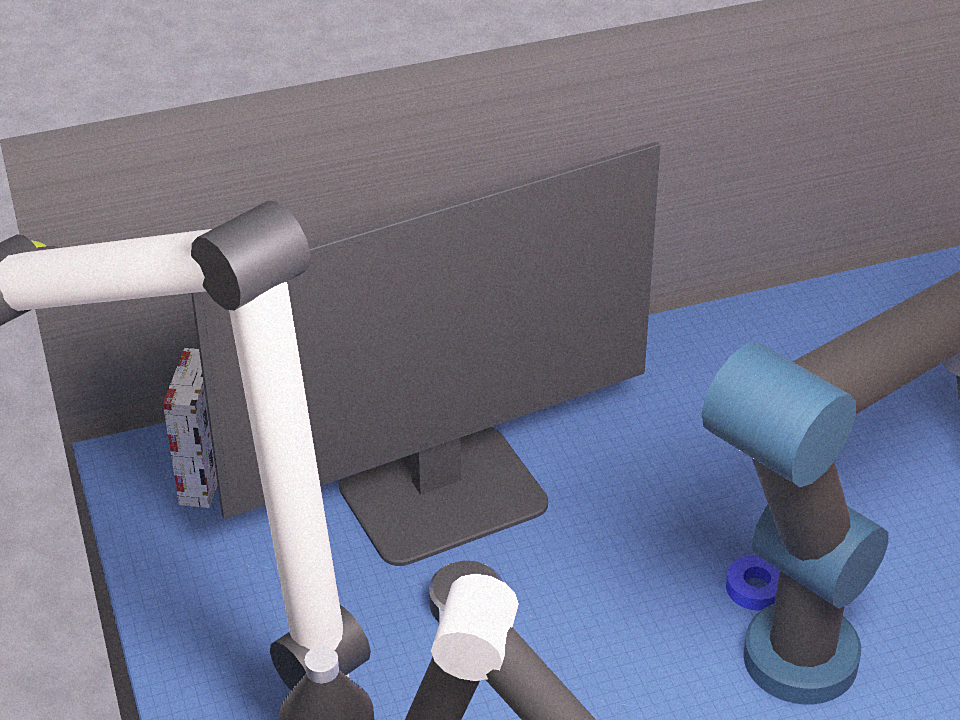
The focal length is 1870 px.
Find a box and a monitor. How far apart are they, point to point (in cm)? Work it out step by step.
Box: at (190, 433), depth ≈ 218.8 cm
Monitor: at (451, 349), depth ≈ 212.9 cm
Gap across the image ≈ 32.1 cm
Depth gap = 218.8 − 212.9 = 5.9 cm
Straight-line distance = √(gap across the image² + depth gap²) = √(32.1² + 5.9²) = 32.6 cm
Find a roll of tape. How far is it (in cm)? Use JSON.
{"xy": [747, 591], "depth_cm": 213.7}
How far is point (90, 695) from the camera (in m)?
3.245
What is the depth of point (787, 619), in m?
2.001
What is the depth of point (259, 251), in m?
1.594
